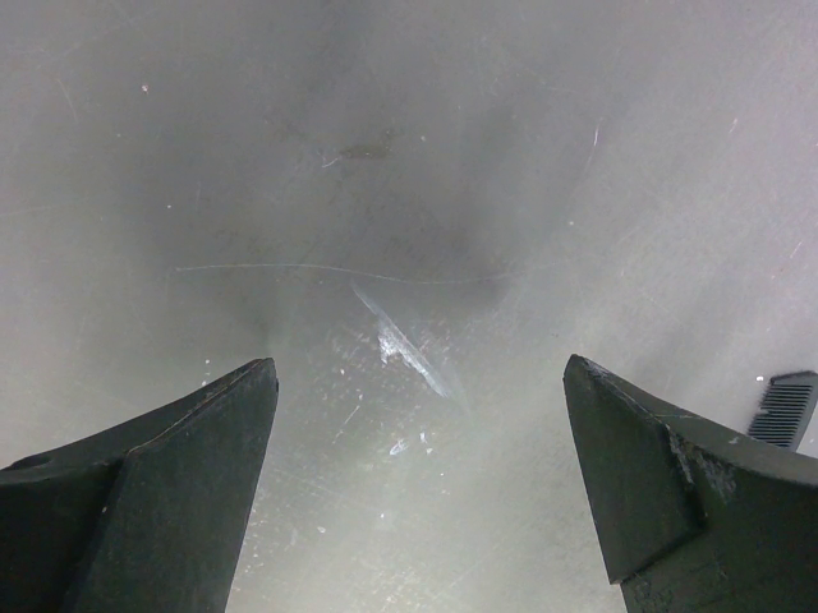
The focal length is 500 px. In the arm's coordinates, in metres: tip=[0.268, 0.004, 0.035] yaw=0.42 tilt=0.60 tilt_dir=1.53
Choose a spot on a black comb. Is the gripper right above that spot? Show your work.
Black comb: pixel (790, 396)
Spot straight below the gripper: (400, 343)
Gap right in the picture: about 0.188 m
Gap up in the picture: about -0.052 m
Picture right, in the arm's axes = (cos(yaw), sin(yaw)) = (cos(0.42), sin(0.42)) = (0.913, 0.408)
Picture up, in the arm's axes = (-sin(yaw), cos(yaw)) = (-0.408, 0.913)
Move = gap right * picture right + gap up * picture up = 0.188 * (0.913, 0.408) + (-0.052) * (-0.408, 0.913) = (0.193, 0.029) m
New position = tip + move = (0.268, 0.004) + (0.193, 0.029) = (0.461, 0.033) m
Length of the move = sqrt(0.193^2 + 0.029^2) = 0.195 m
Lined up (within 0.02 m)? 0.195 >= 0.02, so no
